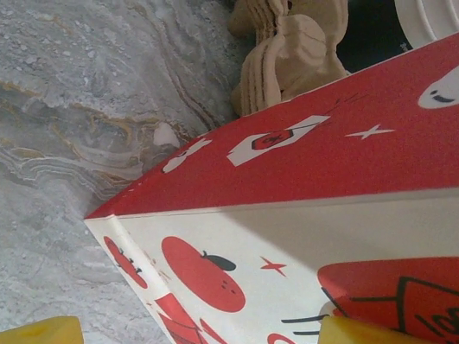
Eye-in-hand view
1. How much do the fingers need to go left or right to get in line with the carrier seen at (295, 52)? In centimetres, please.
Right: 6.9 cm.
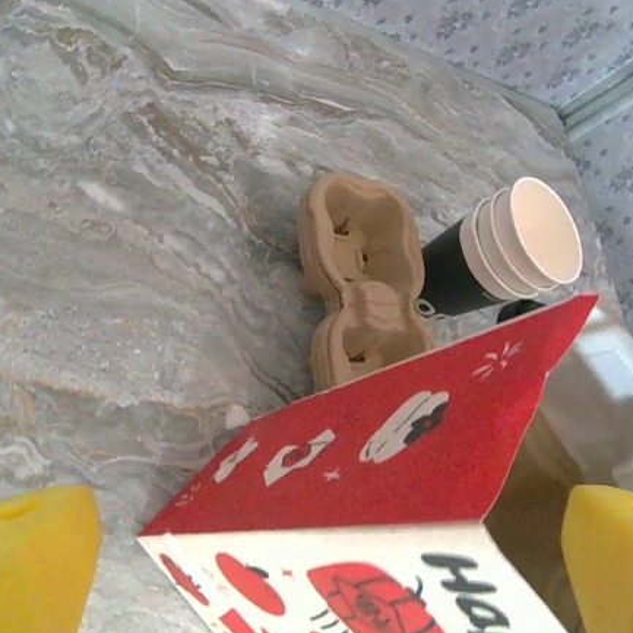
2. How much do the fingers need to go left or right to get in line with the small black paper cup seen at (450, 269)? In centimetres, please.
Right: 9.8 cm.
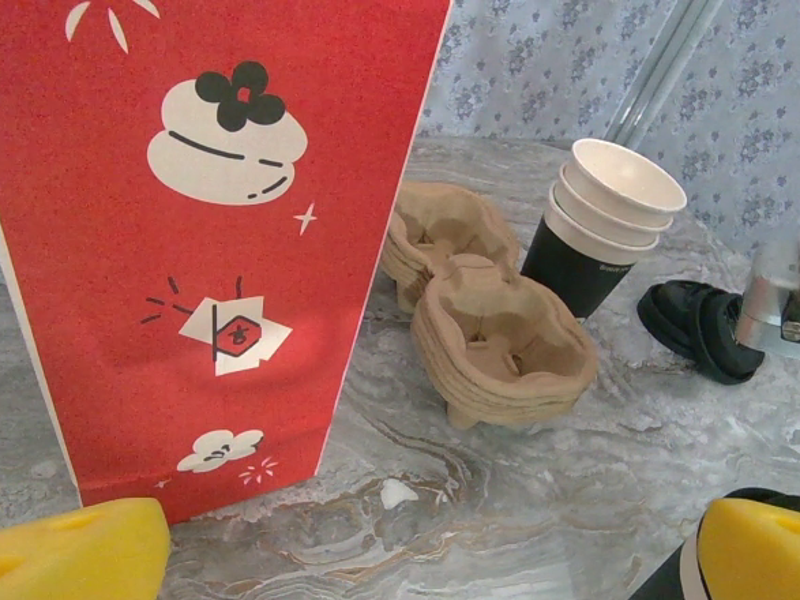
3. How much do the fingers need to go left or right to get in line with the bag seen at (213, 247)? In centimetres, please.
Left: 6.6 cm.
